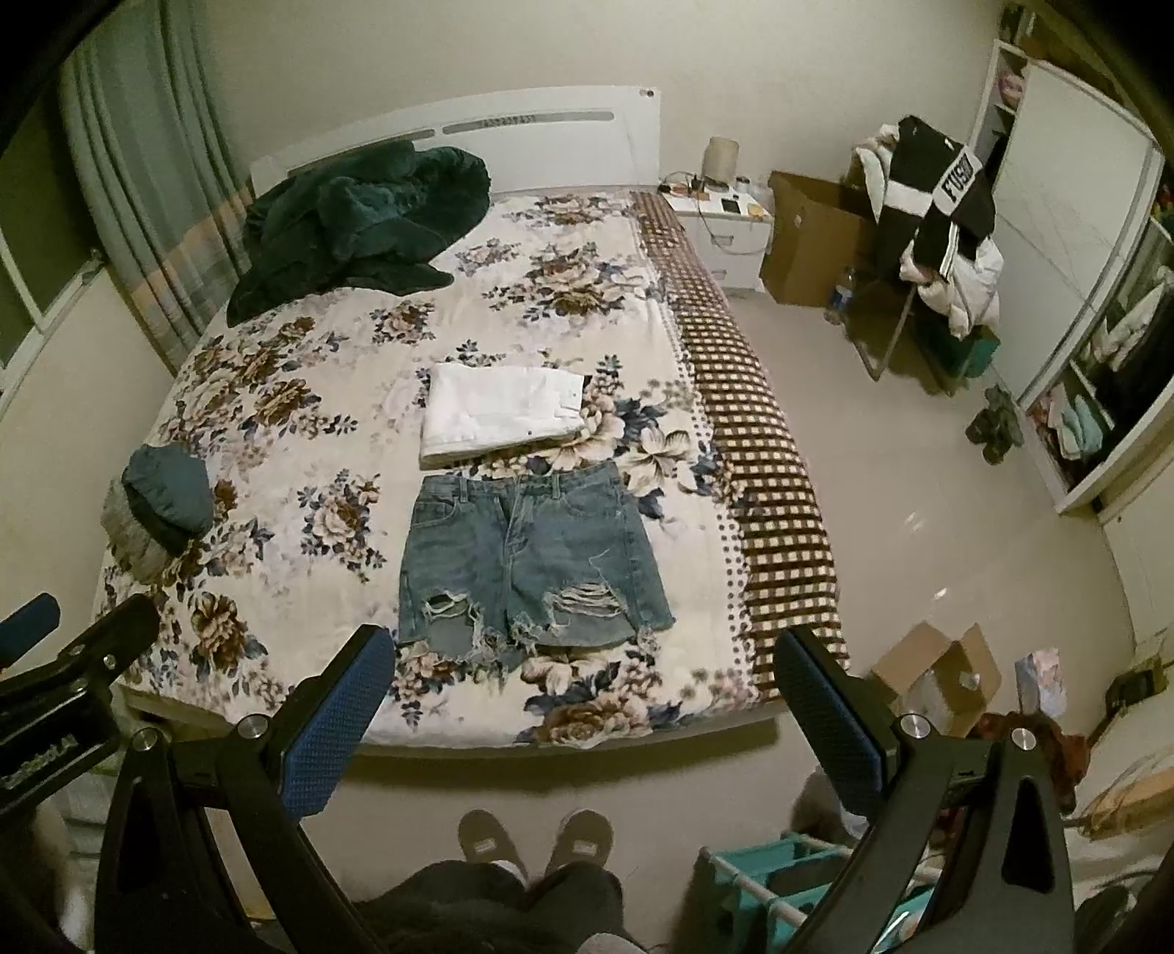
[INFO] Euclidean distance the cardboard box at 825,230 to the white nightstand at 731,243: 19.0 inches
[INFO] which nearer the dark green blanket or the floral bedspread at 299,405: the floral bedspread
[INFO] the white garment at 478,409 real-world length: 13.0 inches
